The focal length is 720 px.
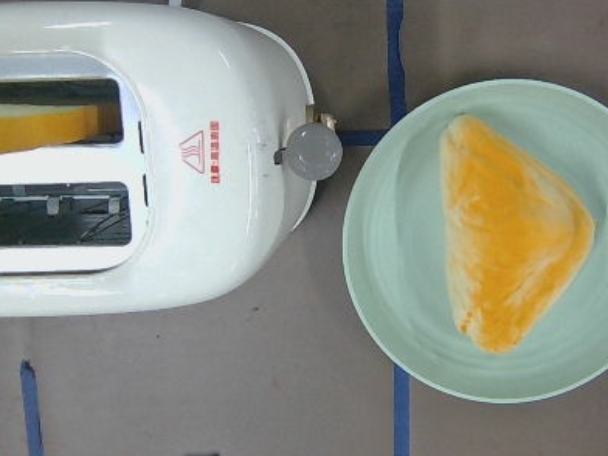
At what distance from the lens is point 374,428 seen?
18.96 inches

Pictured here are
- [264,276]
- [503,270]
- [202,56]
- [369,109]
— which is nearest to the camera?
[202,56]

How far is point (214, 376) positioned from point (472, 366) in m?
0.169

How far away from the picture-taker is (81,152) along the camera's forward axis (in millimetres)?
304

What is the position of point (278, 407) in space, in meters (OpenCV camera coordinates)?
(-0.016, 0.119, 0.487)

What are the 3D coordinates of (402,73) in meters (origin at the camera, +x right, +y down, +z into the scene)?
(0.060, -0.095, 0.433)

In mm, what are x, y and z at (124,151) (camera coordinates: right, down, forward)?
(-72, -32, 302)

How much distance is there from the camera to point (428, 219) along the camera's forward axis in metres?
0.443

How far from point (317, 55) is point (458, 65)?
0.284 feet

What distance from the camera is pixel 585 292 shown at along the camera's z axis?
0.436m

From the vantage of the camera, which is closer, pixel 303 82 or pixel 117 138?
pixel 117 138

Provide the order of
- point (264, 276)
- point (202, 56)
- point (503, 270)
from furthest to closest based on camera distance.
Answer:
1. point (264, 276)
2. point (503, 270)
3. point (202, 56)

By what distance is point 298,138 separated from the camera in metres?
0.307

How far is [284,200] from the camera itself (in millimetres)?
318

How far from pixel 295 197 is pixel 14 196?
141 millimetres

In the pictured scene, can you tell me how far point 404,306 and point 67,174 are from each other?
229 mm

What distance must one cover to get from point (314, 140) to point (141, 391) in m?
0.264

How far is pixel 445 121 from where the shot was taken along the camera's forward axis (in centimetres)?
42.3

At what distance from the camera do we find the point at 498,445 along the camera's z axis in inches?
18.64

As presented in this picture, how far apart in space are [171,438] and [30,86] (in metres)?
0.279

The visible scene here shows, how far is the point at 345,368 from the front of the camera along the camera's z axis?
47.5cm

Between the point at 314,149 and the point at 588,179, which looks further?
the point at 588,179
